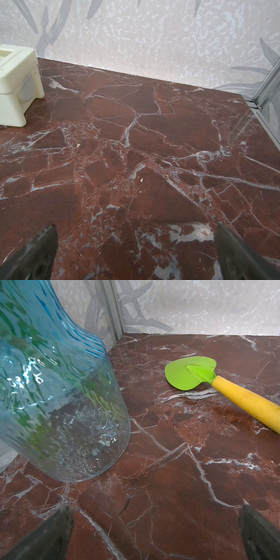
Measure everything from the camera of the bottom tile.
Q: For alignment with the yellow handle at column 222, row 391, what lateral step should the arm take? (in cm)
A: Around 9.0 centimetres to the right.
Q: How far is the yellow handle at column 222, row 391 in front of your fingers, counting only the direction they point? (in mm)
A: That'd be 155 millimetres.
